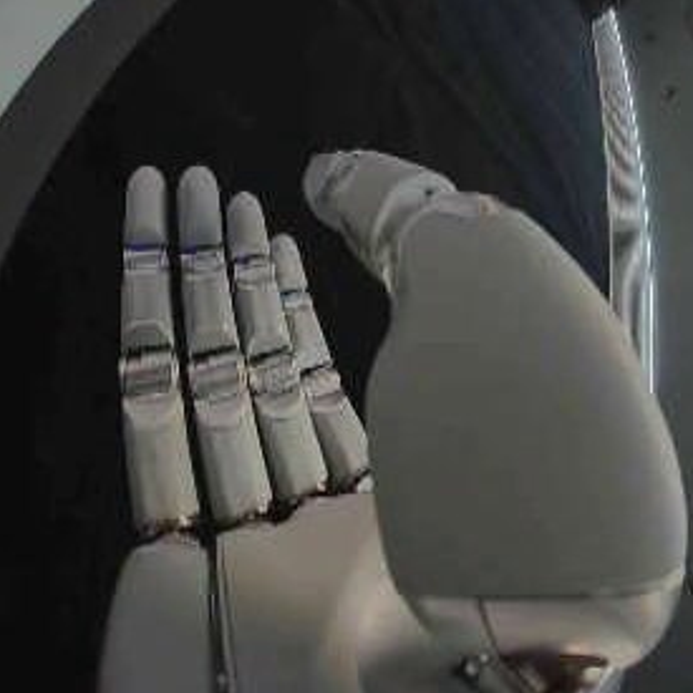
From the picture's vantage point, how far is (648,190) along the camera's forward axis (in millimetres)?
1292

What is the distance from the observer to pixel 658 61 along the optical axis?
119.8cm

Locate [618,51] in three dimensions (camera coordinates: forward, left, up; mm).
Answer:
(1492, -1909, 1645)

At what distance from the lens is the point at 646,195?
1.31 m

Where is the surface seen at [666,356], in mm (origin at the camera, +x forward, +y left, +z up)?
(1128, -1475, -91)

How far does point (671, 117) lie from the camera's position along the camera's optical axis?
1145 mm

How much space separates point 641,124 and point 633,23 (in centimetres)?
80.5

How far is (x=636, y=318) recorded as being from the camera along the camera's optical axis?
1280 millimetres

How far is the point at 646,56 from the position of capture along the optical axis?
50.57 inches

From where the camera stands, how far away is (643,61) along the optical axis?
1303 mm

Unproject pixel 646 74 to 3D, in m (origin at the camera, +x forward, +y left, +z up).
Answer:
(1.294, -1.895, 1.353)

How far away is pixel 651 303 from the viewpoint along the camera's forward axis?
122.7 cm

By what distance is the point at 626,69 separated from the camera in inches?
56.55
